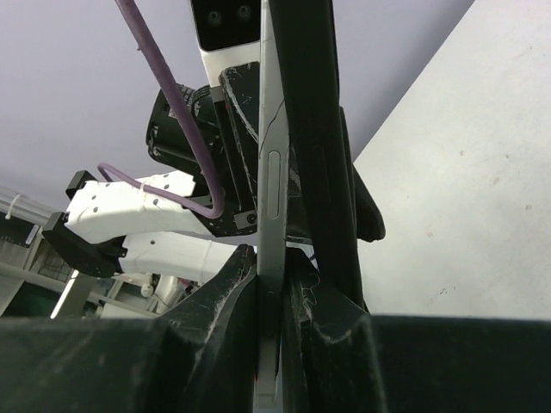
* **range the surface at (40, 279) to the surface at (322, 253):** 3450 mm
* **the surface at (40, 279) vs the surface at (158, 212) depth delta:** 2562 mm
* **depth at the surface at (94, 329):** 33 mm
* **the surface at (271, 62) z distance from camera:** 92 mm
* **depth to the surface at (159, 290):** 1531 mm
